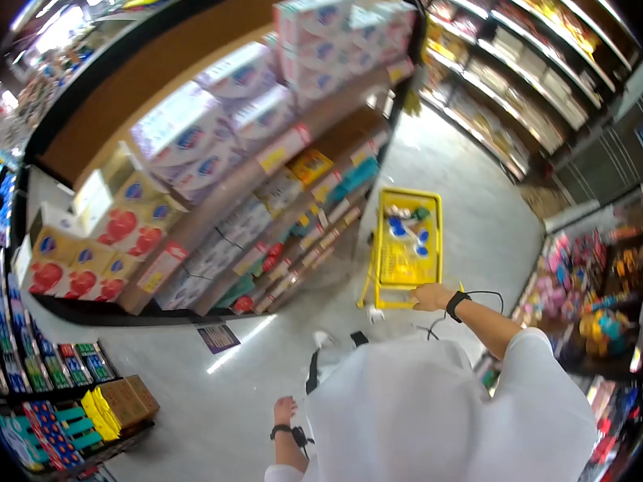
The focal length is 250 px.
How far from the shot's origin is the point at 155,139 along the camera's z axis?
197mm

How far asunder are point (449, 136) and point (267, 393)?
220.4 centimetres

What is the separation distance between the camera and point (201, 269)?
0.435m

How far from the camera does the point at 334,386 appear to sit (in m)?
0.365

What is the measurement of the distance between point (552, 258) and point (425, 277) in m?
1.291

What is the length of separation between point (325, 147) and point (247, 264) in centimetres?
34.8

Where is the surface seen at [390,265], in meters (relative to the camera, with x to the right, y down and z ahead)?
(0.333, 0.119, 1.158)

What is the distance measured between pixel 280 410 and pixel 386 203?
0.899 metres

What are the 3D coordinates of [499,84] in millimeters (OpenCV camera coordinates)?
(1244, -1101, 1118)

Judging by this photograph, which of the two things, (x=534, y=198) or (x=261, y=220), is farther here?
(x=534, y=198)

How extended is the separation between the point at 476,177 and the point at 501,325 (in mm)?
1632

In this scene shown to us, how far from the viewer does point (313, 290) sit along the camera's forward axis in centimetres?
139.6

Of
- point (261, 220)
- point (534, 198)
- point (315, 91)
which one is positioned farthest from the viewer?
point (534, 198)

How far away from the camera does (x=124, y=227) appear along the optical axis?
21.7cm

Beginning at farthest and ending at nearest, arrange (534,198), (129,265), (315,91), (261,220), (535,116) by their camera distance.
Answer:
(534,198)
(535,116)
(261,220)
(315,91)
(129,265)

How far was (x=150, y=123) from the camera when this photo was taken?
20.3 cm

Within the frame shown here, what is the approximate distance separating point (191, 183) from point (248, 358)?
132.0cm

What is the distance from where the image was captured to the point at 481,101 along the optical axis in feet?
4.954

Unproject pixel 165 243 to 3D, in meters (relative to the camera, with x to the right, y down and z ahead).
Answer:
(-0.219, 0.002, 0.296)

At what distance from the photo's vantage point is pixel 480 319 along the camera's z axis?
1.234 feet

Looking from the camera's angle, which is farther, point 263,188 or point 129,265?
point 263,188

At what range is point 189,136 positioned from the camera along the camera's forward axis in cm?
21.4
